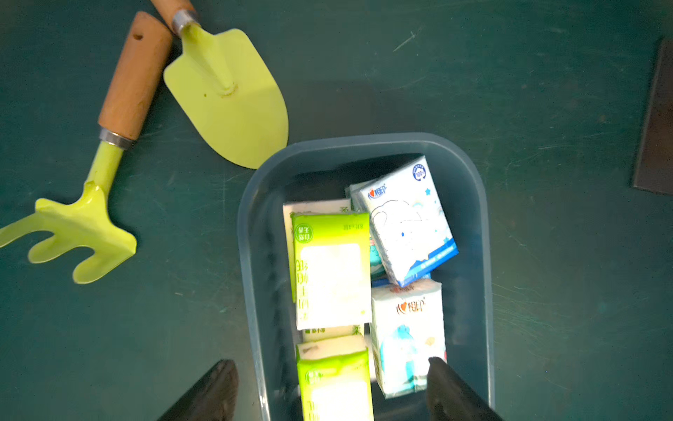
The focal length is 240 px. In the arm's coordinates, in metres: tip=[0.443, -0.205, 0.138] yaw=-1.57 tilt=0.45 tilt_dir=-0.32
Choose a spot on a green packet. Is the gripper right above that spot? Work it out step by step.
Green packet: at (331, 269)
Where the gripper would land: (318, 297)
Gap right in the image ≈ 0.009 m
Gap up in the image ≈ 0.018 m
Image right, in the arm's axes = (cos(yaw), sin(yaw)) = (cos(-1.57), sin(-1.57)) = (0.001, -1.000)
Image up, in the arm's axes = (-sin(yaw), cos(yaw)) = (1.000, 0.001)
Move = gap right * image right + gap up * image up = 0.009 * (0.001, -1.000) + 0.018 * (1.000, 0.001) = (0.018, -0.009) m
Goal = tip + move = (0.443, -0.205) + (0.018, -0.009) = (0.461, -0.214) m
Distance to move = sqrt(0.018^2 + (-0.009)^2) = 0.02012 m
Lined up (within 0.02 m)? 0.02012 >= 0.02, so no
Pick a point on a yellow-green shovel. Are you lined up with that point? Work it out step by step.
Yellow-green shovel: at (225, 98)
Where the gripper would land: (318, 297)
Gap right in the image ≈ -0.067 m
Gap up in the image ≈ 0.137 m
Image right, in the arm's axes = (cos(yaw), sin(yaw)) = (cos(-1.57), sin(-1.57)) = (0.001, -1.000)
Image up, in the arm's axes = (-sin(yaw), cos(yaw)) = (1.000, 0.001)
Move = gap right * image right + gap up * image up = -0.067 * (0.001, -1.000) + 0.137 * (1.000, 0.001) = (0.137, 0.067) m
Goal = tip + move = (0.443, -0.205) + (0.137, 0.067) = (0.580, -0.138) m
Distance to move = sqrt(0.137^2 + 0.067^2) = 0.153 m
Lined up (within 0.02 m)? 0.153 >= 0.02, so no
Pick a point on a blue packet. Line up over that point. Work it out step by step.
Blue packet: at (407, 335)
Where the gripper would land: (318, 297)
Gap right in the image ≈ 0.065 m
Gap up in the image ≈ -0.030 m
Image right, in the arm's axes = (cos(yaw), sin(yaw)) = (cos(-1.57), sin(-1.57)) = (0.001, -1.000)
Image up, in the arm's axes = (-sin(yaw), cos(yaw)) = (1.000, 0.001)
Move = gap right * image right + gap up * image up = 0.065 * (0.001, -1.000) + (-0.030) * (1.000, 0.001) = (-0.030, -0.065) m
Goal = tip + move = (0.443, -0.205) + (-0.030, -0.065) = (0.413, -0.270) m
Distance to move = sqrt((-0.030)^2 + (-0.065)^2) = 0.072 m
Lined up already (within 0.02 m)? 0.072 >= 0.02, so no
